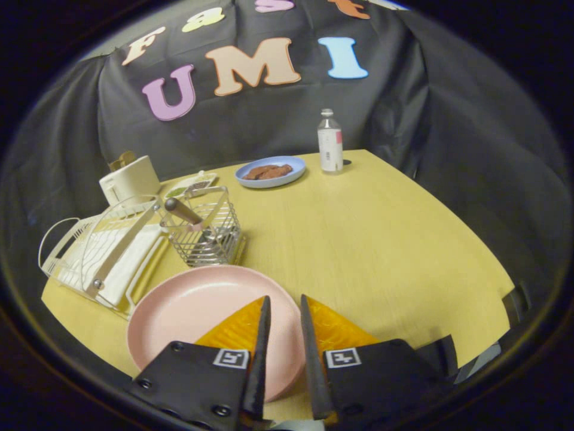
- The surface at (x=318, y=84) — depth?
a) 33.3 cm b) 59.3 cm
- b
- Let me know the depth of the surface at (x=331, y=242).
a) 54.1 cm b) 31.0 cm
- b
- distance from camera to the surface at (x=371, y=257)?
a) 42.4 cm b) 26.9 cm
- b
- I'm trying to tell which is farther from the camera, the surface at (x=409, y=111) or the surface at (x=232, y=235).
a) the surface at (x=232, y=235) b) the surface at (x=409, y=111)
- b
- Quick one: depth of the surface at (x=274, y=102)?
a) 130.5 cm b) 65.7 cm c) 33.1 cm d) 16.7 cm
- b
